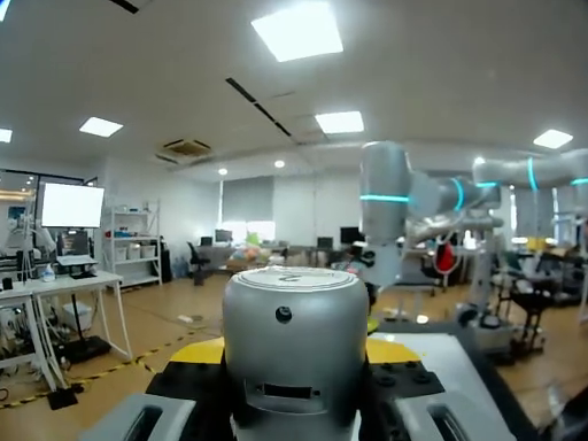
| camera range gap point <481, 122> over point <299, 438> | 2.43 m |
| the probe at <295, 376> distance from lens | 0.06 m |
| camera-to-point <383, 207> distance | 0.43 m |
